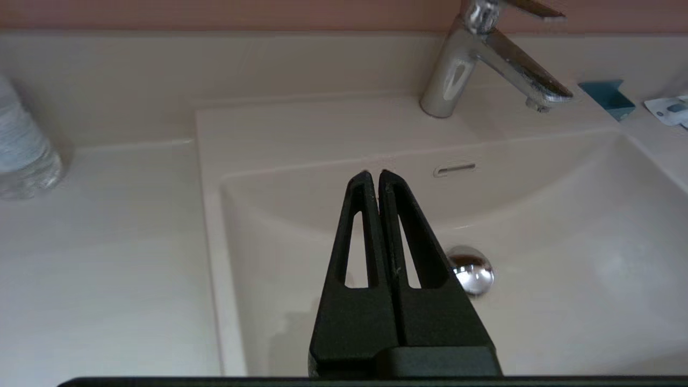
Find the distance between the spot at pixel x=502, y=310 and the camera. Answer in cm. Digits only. 45.0
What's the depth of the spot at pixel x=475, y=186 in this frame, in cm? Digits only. 49.9
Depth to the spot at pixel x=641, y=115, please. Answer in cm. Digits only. 65.6
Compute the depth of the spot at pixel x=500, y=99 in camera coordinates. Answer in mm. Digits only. 526
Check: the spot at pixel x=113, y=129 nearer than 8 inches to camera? no
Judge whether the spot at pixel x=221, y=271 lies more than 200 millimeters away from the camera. yes
